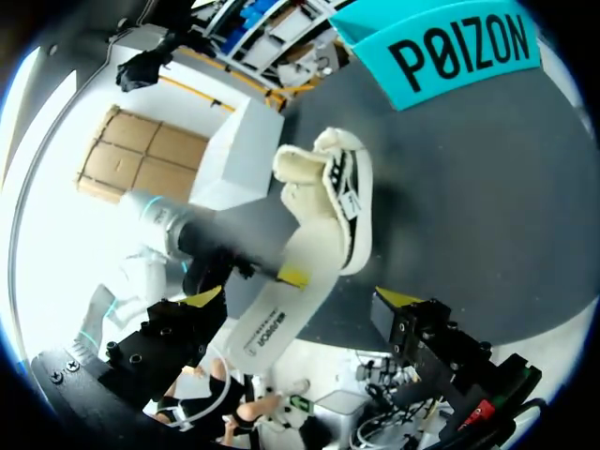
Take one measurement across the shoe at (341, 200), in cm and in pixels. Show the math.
Real size ~ 12.6 cm
Opposite edges: (296, 218), (371, 189)
Size in the image = sqrt((371 - 296)**2 + (218 - 189)**2) = 80 px
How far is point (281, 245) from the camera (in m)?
0.435
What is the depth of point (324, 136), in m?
0.293
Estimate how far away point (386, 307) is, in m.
0.082
